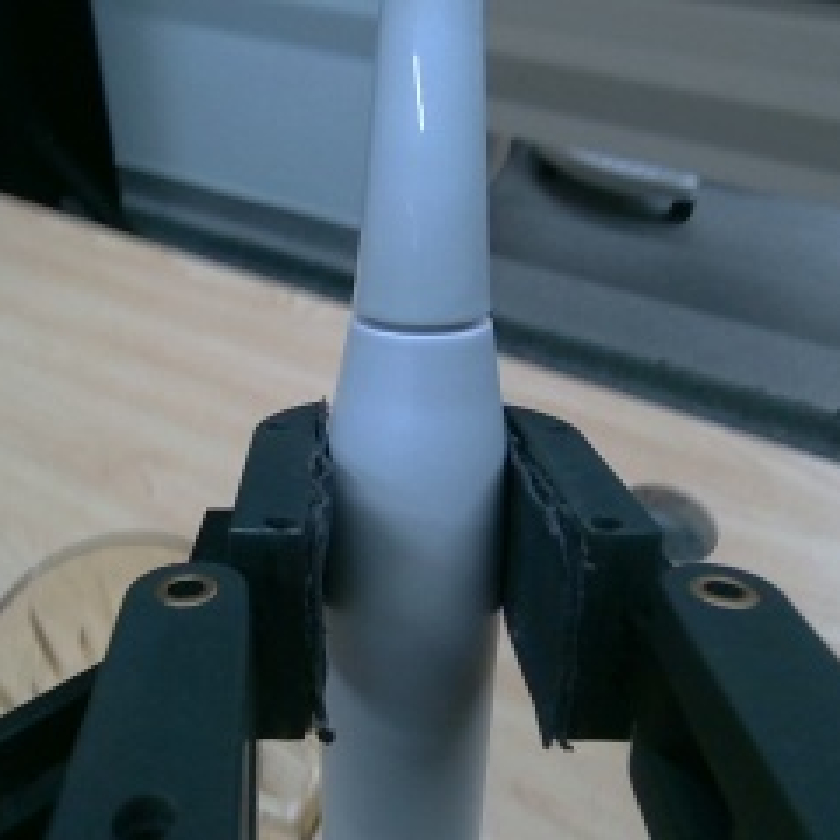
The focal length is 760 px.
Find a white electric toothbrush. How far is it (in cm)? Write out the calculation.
Position in the image: (414, 428)
Edge pixels: (330, 418), (502, 422)
Apparent span = sqrt((502 - 330)^2 + (422 - 418)^2) = 172 px
Real span: about 2.1 cm
Depth = focal length * real span / apparent span = 760 * 2.1 / 172 = 9.3 cm
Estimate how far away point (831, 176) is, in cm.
112.9
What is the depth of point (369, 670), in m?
0.097
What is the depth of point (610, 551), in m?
0.074
